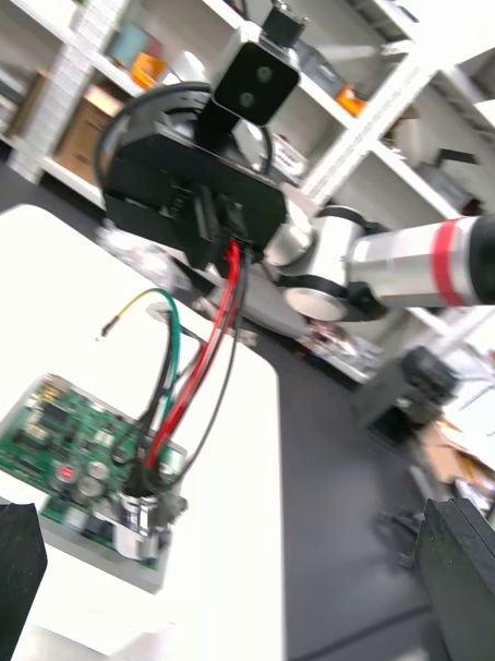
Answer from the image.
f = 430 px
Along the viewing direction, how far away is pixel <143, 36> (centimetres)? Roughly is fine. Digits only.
224

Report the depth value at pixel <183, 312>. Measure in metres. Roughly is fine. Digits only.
1.04

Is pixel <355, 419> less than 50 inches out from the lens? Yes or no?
No.

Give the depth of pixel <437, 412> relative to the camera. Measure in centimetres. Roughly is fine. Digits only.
277

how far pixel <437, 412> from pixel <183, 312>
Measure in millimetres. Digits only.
2290

